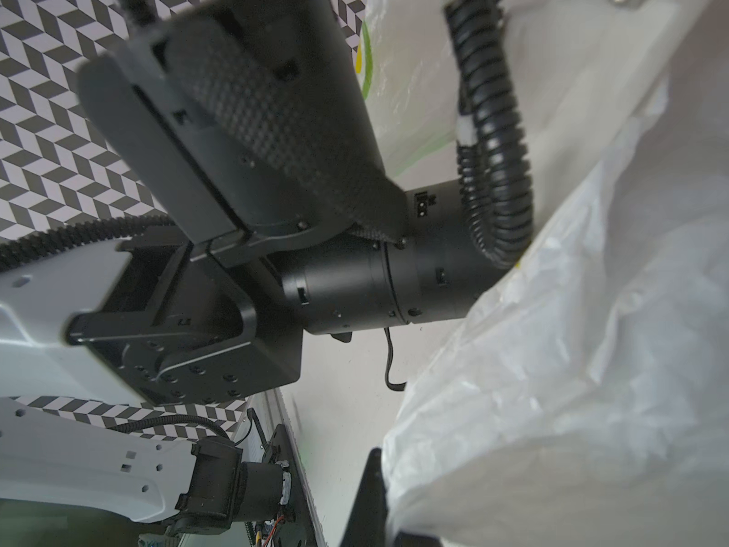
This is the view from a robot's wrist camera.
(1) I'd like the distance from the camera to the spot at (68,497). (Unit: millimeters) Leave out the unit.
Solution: 250
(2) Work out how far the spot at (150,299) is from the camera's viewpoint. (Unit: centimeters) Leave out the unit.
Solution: 11.7
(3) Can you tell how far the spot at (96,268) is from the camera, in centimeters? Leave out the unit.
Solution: 12.4
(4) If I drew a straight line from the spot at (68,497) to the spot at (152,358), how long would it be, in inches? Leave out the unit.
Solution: 9.9
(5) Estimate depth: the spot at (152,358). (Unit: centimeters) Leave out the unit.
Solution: 11.4
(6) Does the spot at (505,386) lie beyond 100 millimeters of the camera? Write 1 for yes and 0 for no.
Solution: 0
